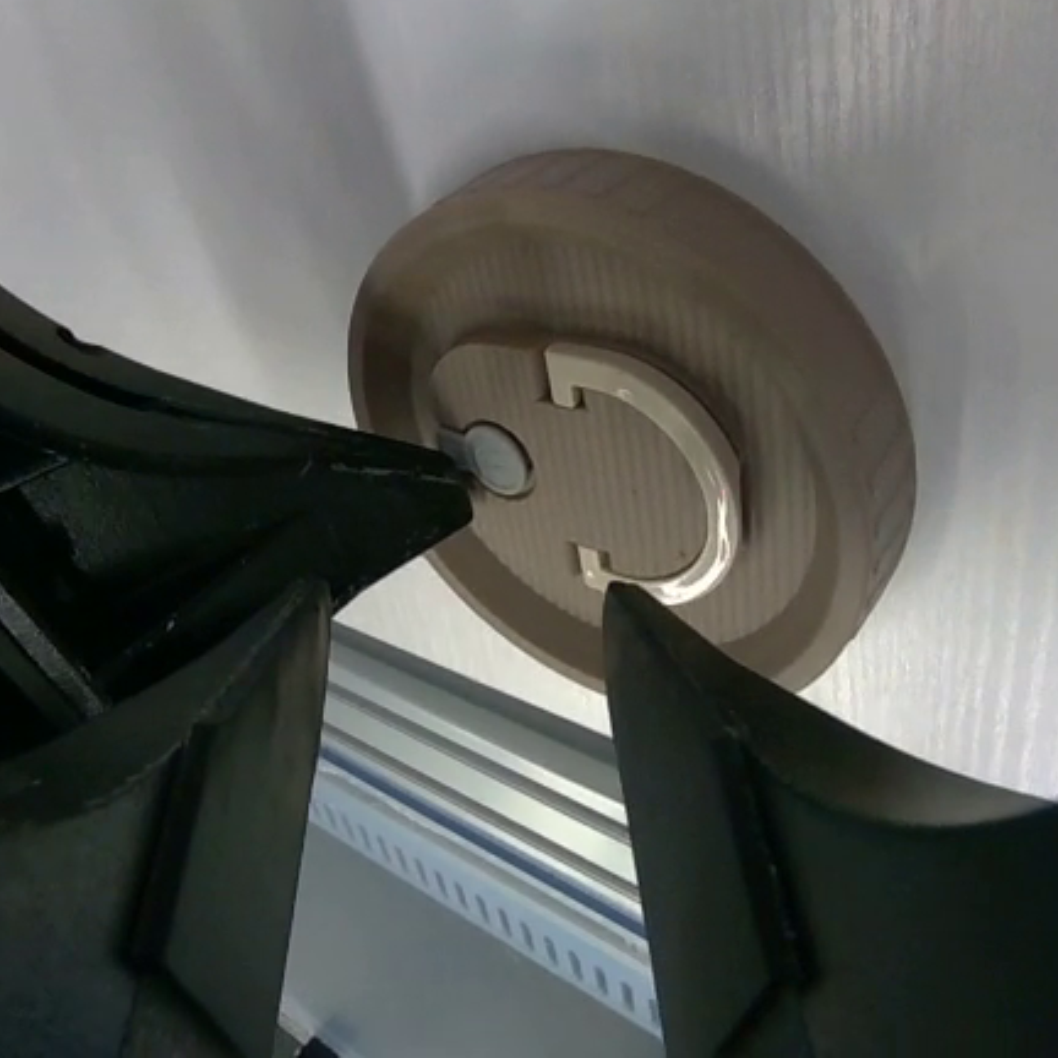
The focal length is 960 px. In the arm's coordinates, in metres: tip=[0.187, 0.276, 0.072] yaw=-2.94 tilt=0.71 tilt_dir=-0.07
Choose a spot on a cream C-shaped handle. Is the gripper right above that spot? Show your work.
Cream C-shaped handle: pixel (576, 371)
Where the gripper would land: (623, 462)
Offset right in the image ≈ -0.011 m
Offset up in the image ≈ 0.017 m
Image right, in the arm's axes = (cos(yaw), sin(yaw)) = (cos(-2.94), sin(-2.94)) = (-0.980, -0.200)
Image up, in the arm's axes = (-sin(yaw), cos(yaw)) = (0.200, -0.980)
Move = offset right × image right + offset up × image up = -0.011 × (-0.980, -0.200) + 0.017 × (0.200, -0.980) = (0.014, -0.014) m
New position = tip + move = (0.187, 0.276) + (0.014, -0.014) = (0.201, 0.262) m
Length of the move = √(0.014² + (-0.014)²) = 0.01980 m
Lined up (within 0.02 m)? 0.01980 < 0.02, so yes
